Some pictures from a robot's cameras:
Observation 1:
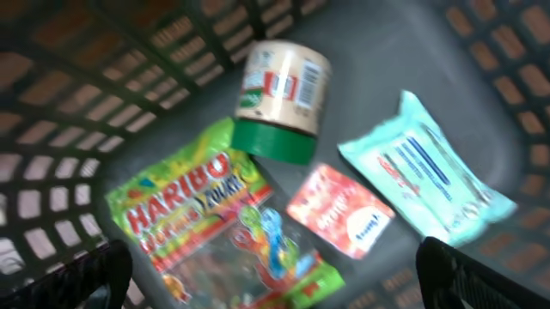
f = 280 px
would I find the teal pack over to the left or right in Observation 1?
right
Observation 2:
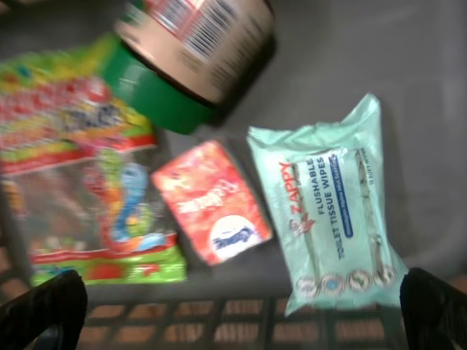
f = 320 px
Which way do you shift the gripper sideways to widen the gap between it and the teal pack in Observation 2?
left
